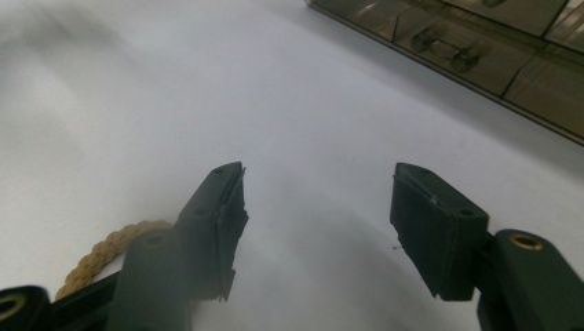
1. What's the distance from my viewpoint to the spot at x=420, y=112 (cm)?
16.0 centimeters or so.
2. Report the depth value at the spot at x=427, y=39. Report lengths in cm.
Somewhere near 16.8 centimeters.
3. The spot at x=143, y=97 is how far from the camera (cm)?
About 18.9 centimeters.
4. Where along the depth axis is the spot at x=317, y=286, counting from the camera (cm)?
The depth is 11.7 centimeters.
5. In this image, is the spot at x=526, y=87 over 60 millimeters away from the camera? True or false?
True.
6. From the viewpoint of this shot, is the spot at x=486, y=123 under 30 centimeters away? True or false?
True.
